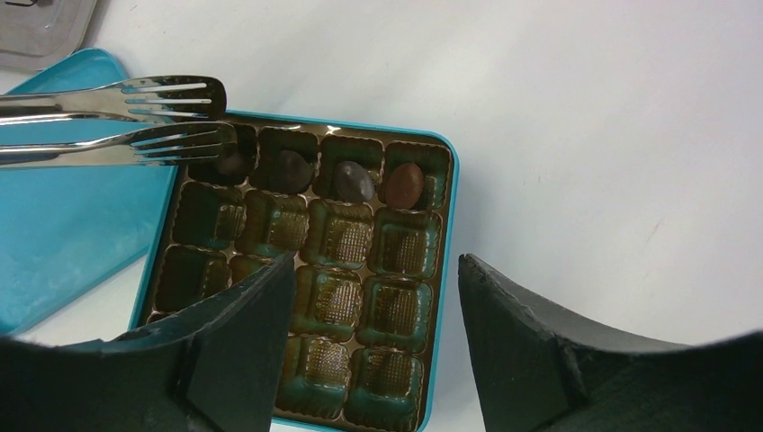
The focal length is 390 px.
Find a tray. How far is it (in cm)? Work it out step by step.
Pixel: (356, 386)
Edge pixels: (149, 255), (443, 289)
Size in pixels = √((443 − 149)² + (289 − 255)²) = 296 px
Real size ≈ 17.8 cm
Depth = focal length × real size / size in pixels = 390 × 17.8 / 296 = 23.5 cm
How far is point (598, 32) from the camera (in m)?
0.312
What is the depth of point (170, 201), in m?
0.240
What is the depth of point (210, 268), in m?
0.255
